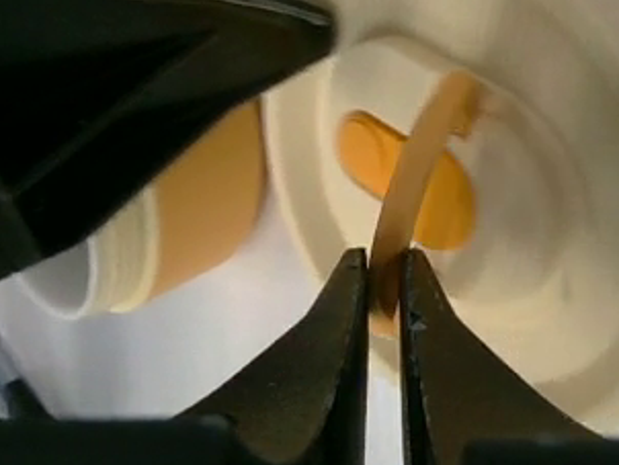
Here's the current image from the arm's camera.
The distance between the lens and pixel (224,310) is 0.307 m.
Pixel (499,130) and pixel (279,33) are 0.049 m apart.
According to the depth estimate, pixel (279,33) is 0.162 m from the camera.
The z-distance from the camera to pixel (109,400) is 0.460 m.
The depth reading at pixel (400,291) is 0.118 m.
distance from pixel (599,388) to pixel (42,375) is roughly 0.474 m
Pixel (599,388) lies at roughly 0.151 m from the camera.
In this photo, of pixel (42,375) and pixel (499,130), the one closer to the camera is pixel (499,130).
